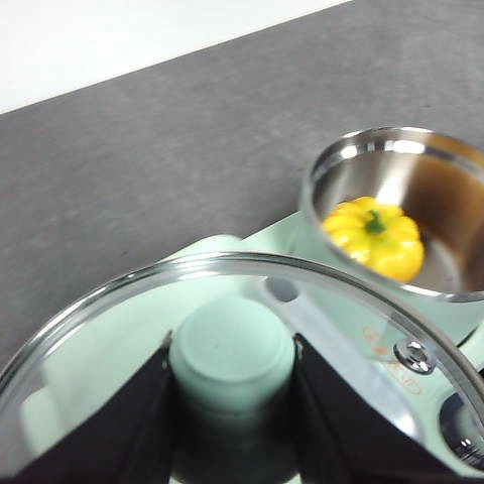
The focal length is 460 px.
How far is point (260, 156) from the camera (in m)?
0.55
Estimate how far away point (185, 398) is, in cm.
10.6
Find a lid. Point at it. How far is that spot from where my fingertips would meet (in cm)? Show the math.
Where the fingertips would meet: pixel (233, 334), depth ~ 13.3 cm
Lid: pixel (253, 337), depth ~ 10.8 cm
Forward = object depth - fingertip depth = 10.8 - 13.3 = -2.5 cm
Right of the fingertips ~ 0.5 cm
Down from the fingertips ~ -0.4 cm
Total distance = sqrt(forward**2 + right**2 + down**2) = sqrt((-2.5)**2 + 0.5**2 + (-0.4)**2) = 2.6 cm
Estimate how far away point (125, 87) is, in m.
0.63
